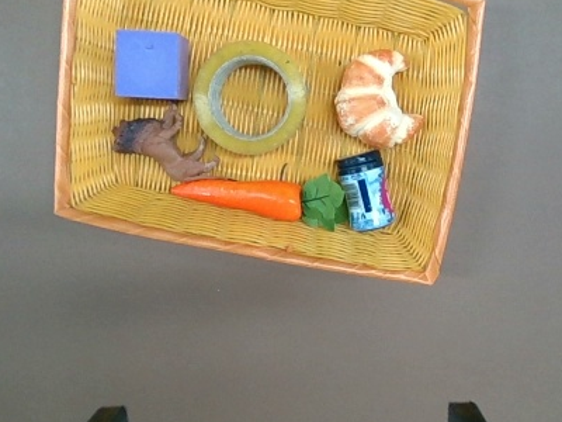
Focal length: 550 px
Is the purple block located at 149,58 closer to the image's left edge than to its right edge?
yes
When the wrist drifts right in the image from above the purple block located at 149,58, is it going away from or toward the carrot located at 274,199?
toward
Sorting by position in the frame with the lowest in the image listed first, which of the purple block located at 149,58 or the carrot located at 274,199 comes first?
the carrot
